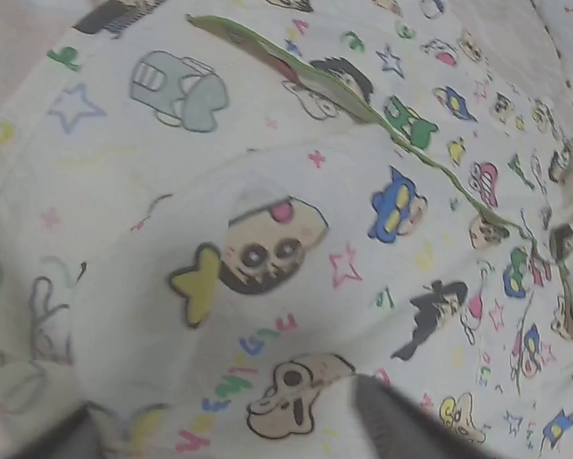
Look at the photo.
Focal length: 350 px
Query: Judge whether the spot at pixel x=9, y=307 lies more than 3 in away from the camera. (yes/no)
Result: yes
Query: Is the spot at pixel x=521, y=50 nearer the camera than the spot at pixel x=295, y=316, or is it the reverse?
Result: spot at pixel x=295, y=316
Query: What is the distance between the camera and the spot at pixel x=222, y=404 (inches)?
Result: 4.9
